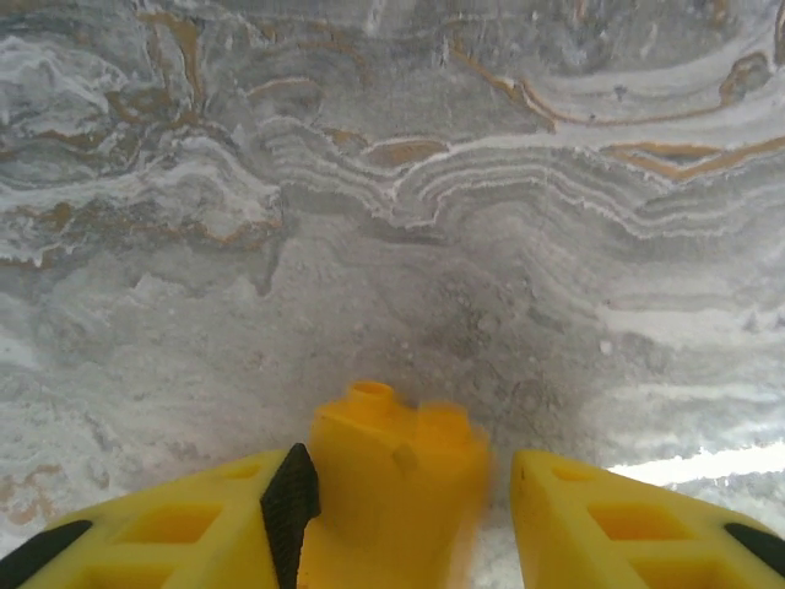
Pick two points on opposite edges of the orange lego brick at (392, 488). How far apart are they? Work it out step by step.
True span ≈ 3.4 cm
Opposite edges: (319, 483), (487, 496)
Apparent span = √((487 - 319)² + (496 - 483)²) = 169 px
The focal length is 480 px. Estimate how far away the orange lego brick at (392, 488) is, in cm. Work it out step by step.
Distance = focal length × true span / apparent span = 480 × 3.4 / 169 = 9.7 cm
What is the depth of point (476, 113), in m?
0.096
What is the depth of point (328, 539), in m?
0.096
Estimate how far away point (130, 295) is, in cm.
11.0
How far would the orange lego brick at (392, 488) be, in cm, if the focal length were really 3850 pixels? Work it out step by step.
Distance = focal length × true span / apparent span = 3850 × 3.4 / 169 = 77.5 cm
